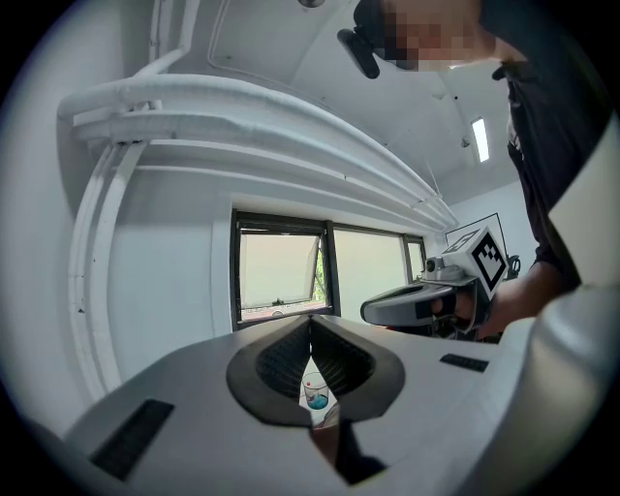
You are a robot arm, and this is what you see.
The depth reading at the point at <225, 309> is 0.70 m.
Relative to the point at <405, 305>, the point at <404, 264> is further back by 2.14 m.
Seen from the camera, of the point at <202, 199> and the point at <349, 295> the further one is the point at <349, 295>.
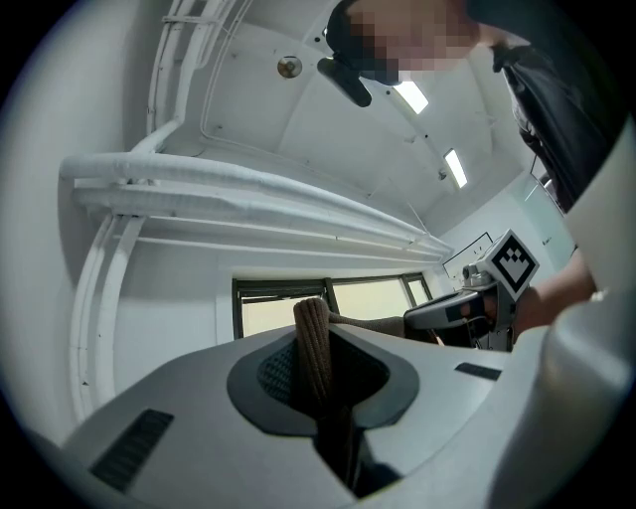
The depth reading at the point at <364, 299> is 1.82 m.
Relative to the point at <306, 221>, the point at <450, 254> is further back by 2.02 m.
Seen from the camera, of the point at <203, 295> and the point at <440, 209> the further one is the point at <440, 209>.
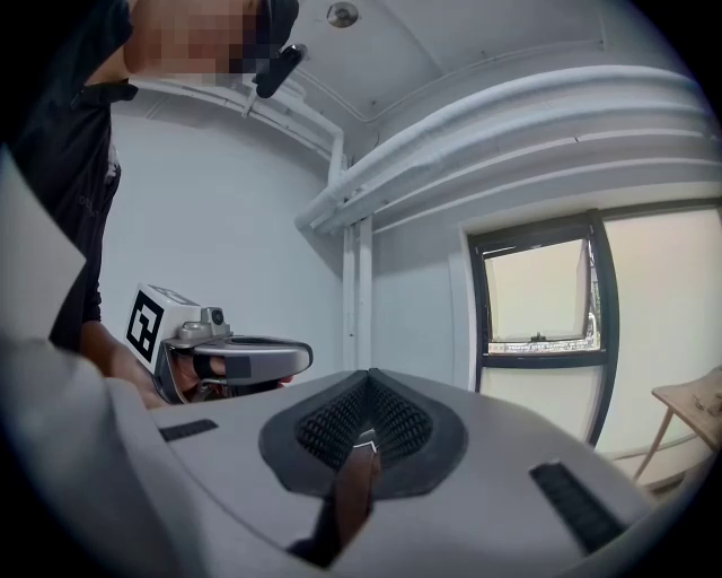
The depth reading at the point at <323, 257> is 1.56 m.
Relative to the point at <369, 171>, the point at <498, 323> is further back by 0.36 m.
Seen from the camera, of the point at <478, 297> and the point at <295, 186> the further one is the point at <295, 186>.
